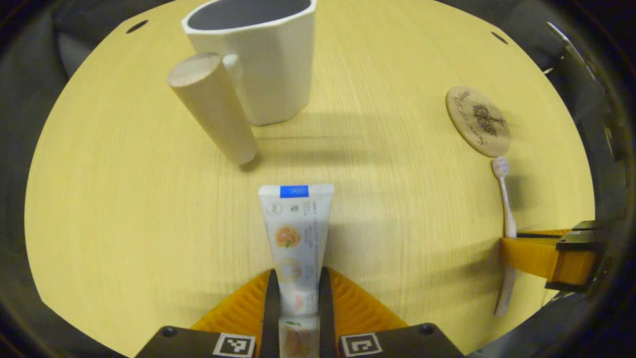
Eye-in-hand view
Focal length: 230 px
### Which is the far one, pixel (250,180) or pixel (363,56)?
Pixel (363,56).

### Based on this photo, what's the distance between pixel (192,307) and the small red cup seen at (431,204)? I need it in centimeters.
Not in view.

